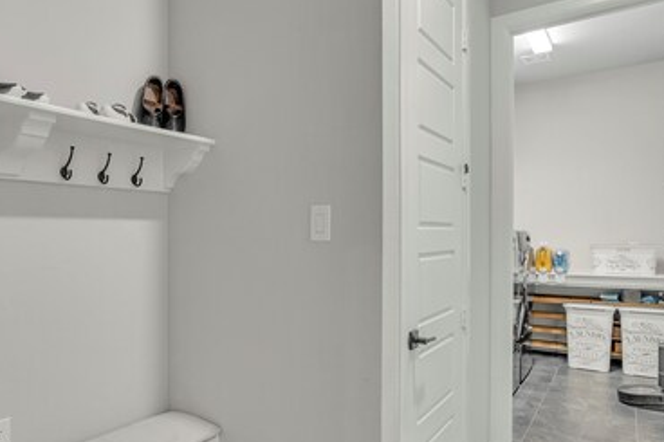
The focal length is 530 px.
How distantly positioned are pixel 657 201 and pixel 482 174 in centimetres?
370

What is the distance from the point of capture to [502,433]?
2947mm

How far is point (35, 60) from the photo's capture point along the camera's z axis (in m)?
1.56

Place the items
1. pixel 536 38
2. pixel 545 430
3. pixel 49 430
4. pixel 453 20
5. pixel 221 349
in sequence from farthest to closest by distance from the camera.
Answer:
pixel 536 38, pixel 545 430, pixel 453 20, pixel 221 349, pixel 49 430

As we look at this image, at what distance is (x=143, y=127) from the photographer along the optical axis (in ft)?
5.36

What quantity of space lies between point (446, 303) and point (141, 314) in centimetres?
122

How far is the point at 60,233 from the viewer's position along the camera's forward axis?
1.62m

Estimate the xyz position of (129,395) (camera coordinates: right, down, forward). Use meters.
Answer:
(-0.77, 0.66, 1.86)

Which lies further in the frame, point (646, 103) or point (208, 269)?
point (646, 103)

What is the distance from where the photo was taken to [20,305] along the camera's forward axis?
1494 mm

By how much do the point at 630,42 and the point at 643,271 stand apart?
2.07m

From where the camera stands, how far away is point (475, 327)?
2.69 meters

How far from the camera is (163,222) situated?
2.04 metres

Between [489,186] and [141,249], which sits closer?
[141,249]

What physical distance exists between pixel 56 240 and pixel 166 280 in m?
0.53

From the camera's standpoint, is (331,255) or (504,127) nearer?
(331,255)

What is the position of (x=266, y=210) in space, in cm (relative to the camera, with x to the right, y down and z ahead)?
(-24, -4, 185)

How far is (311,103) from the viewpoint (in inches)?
69.9

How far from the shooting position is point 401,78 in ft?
5.85

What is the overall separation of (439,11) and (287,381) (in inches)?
60.5

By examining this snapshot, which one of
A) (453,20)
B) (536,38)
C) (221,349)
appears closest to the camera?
(221,349)

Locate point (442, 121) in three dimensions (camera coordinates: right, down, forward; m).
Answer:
(0.42, -0.39, 2.21)

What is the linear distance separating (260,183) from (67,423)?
3.44ft
